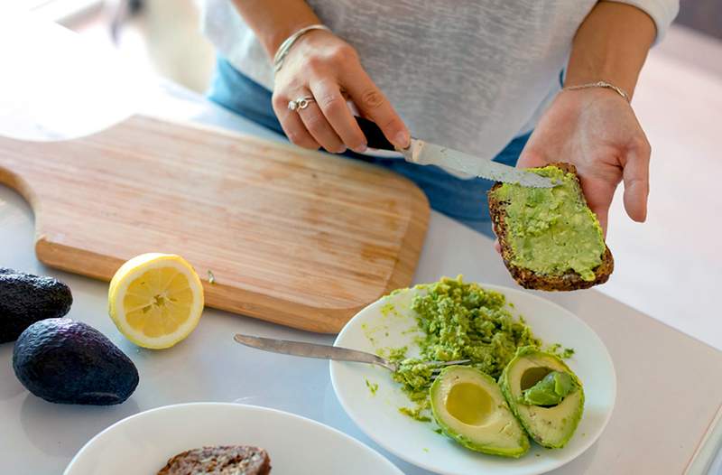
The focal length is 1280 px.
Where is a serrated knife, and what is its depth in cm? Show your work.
Location: (453, 158)
Edges: (361, 129), (554, 185)
Apparent span = √((554 - 361)² + (185 - 129)²) = 201 px
Physical span ≈ 16.9 cm
Depth = focal length × physical span / apparent span = 1280 × 16.9 / 201 = 107.6 cm
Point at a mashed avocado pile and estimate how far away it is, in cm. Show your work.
Location: (458, 336)
Edges: (395, 379), (505, 303)
Apparent span = √((505 - 395)² + (379 - 303)²) = 134 px
Physical span ≈ 10.9 cm
Depth = focal length × physical span / apparent span = 1280 × 10.9 / 134 = 104.1 cm
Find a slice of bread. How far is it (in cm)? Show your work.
Location: (532, 275)
Edges: (489, 209), (588, 287)
Apparent span = √((588 - 489)² + (287 - 209)²) = 126 px
Physical span ≈ 10.1 cm
Depth = focal length × physical span / apparent span = 1280 × 10.1 / 126 = 102.6 cm
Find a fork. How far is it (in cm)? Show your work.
Location: (330, 353)
Edges: (233, 337), (467, 362)
Apparent span = √((467 - 233)² + (362 - 337)²) = 235 px
Physical span ≈ 18.4 cm
Depth = focal length × physical span / apparent span = 1280 × 18.4 / 235 = 100.2 cm
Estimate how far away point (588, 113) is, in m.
1.129
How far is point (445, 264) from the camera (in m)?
1.177
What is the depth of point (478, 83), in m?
1.233
